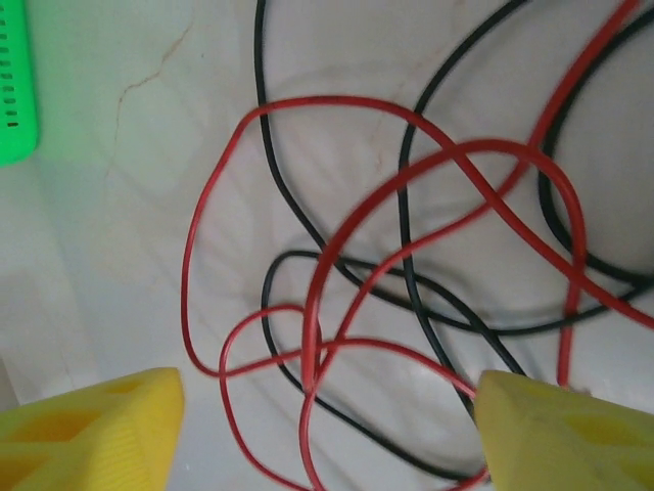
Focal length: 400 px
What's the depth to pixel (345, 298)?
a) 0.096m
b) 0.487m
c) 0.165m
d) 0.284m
c

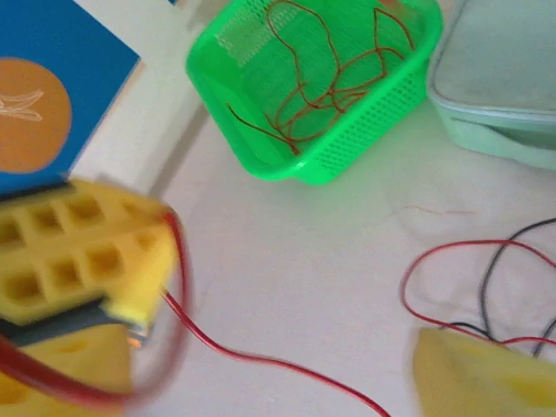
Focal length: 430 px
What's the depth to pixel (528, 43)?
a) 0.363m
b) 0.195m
a

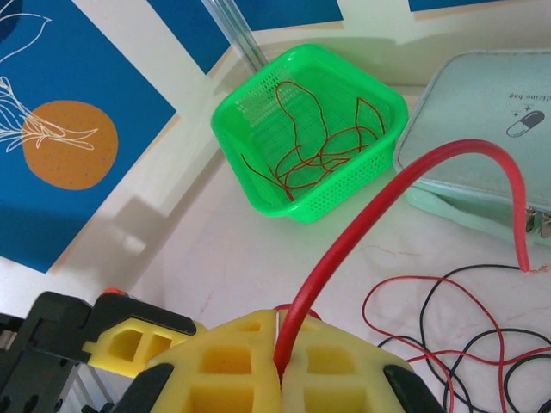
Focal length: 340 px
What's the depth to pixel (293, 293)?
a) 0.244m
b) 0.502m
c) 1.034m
b

